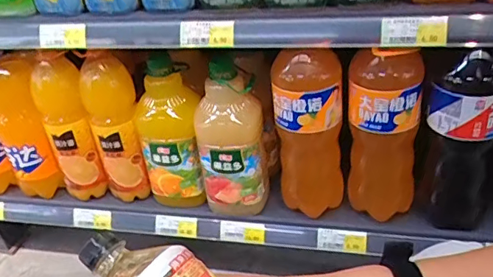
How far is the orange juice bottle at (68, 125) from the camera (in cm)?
93.6
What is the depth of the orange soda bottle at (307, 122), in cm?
83.0
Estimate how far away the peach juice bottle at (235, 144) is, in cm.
86.0
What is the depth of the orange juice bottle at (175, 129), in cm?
90.7
